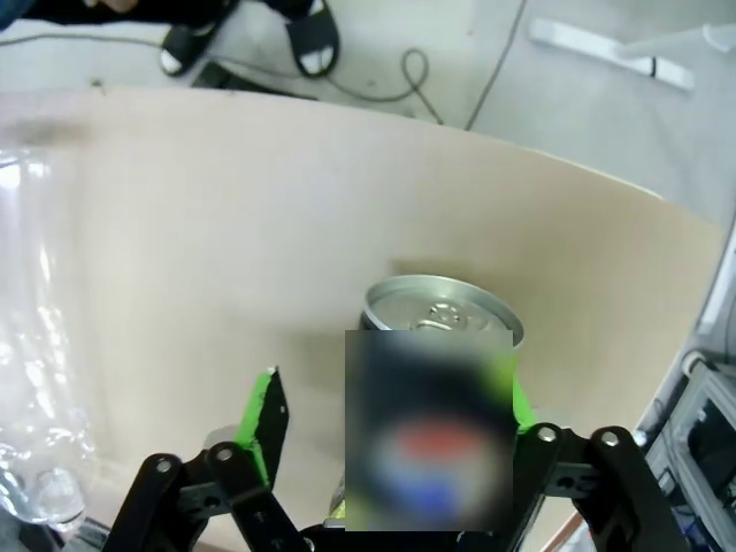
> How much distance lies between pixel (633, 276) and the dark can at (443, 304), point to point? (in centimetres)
Approx. 7.8 cm
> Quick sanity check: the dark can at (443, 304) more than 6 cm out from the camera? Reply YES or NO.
YES
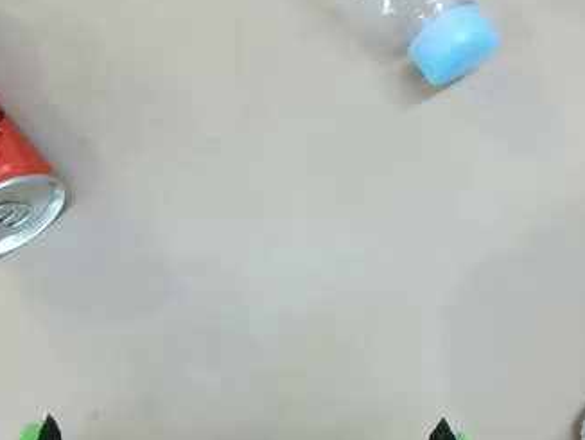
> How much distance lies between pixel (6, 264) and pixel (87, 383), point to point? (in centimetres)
Approx. 5.9 cm
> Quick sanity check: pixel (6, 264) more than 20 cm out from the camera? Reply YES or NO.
YES
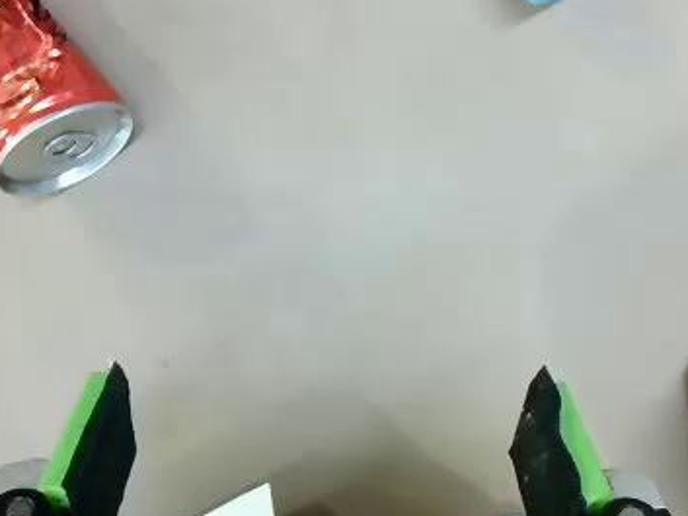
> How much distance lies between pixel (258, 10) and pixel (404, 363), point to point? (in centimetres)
Approx. 13.7 cm
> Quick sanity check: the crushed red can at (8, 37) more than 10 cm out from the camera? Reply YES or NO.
YES
